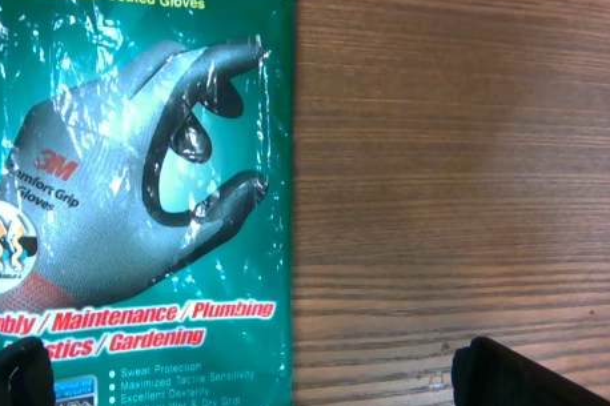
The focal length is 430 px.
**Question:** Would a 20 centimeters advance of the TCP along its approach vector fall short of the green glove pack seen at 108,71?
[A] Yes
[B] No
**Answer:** [B]

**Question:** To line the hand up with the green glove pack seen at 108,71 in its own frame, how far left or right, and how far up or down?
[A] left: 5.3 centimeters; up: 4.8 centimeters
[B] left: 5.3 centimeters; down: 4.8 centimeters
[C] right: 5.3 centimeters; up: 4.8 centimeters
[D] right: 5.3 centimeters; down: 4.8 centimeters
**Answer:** [A]

